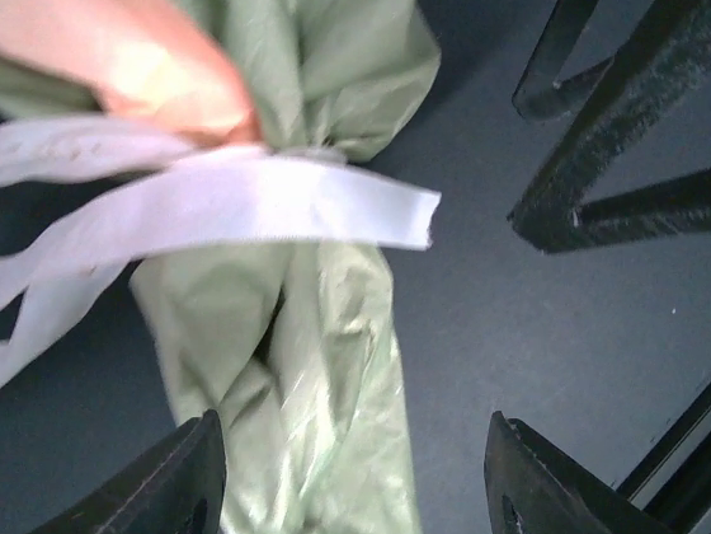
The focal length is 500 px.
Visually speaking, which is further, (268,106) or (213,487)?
(268,106)

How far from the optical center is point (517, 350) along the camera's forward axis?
0.229 m

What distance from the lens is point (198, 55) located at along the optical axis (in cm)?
14.5

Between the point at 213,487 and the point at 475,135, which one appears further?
the point at 475,135

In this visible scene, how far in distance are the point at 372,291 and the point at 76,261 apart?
0.103 m

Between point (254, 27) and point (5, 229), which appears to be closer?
point (254, 27)

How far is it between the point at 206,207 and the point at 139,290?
1.26 inches

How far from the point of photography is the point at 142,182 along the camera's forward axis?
0.146 meters

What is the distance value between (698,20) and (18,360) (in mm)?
216

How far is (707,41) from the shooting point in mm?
80

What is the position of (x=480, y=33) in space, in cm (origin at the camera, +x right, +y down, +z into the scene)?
(5.9, -10.9, 23.3)

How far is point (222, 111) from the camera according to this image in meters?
0.156

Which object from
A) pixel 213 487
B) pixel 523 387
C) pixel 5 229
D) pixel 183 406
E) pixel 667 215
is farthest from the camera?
pixel 523 387

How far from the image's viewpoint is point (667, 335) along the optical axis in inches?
9.56

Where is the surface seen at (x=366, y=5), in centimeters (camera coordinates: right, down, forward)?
(0.3, -7.8, 14.9)

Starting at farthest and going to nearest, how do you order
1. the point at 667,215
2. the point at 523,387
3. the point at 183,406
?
the point at 523,387, the point at 183,406, the point at 667,215

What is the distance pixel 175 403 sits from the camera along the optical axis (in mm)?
144

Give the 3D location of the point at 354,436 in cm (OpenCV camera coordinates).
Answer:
(0.0, 6.5, 18.9)

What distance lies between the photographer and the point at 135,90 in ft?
0.489

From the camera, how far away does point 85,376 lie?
7.78 inches

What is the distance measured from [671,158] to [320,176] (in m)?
0.197

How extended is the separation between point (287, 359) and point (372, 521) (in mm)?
73

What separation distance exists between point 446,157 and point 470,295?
0.064 m
